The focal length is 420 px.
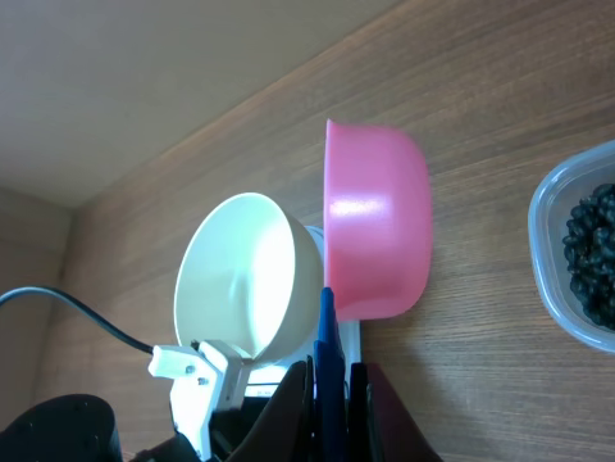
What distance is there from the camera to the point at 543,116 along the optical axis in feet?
1.07

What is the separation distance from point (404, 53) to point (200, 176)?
1.236 feet

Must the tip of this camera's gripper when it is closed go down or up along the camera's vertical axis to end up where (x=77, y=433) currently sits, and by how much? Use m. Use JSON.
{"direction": "down", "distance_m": 0.077}

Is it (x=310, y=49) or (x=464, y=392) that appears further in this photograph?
(x=310, y=49)

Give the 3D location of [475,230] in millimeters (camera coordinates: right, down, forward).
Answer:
(142, -1, 340)

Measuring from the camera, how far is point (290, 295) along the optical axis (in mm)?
322

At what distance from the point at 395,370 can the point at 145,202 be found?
1.972 ft

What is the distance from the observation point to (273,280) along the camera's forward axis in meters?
0.44

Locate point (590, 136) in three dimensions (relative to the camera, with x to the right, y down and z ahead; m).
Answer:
(0.215, -0.072, 0.298)

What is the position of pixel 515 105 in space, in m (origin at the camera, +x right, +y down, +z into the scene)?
(0.181, -0.108, 0.345)

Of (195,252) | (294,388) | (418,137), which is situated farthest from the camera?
(195,252)

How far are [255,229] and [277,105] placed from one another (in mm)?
232

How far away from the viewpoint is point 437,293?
0.35m

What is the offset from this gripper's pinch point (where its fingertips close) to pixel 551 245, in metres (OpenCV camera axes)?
(0.143, -0.026, 0.149)

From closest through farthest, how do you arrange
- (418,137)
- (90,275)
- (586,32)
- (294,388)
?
(294,388) → (586,32) → (418,137) → (90,275)

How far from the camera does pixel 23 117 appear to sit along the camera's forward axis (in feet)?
2.34

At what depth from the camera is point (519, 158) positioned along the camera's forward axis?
1.087ft

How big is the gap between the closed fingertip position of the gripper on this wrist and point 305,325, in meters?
0.26

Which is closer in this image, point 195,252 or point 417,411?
point 417,411

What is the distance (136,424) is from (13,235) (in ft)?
1.89

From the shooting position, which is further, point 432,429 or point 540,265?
point 432,429

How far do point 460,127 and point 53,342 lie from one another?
3.034ft

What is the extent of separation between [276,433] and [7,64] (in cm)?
72.2

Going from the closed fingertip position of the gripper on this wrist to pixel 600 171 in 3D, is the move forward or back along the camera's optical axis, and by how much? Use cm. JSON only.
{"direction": "forward", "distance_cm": 14.0}

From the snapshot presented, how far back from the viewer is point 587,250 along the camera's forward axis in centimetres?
24.4

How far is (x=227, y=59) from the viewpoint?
576 millimetres

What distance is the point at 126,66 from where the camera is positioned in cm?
59.5
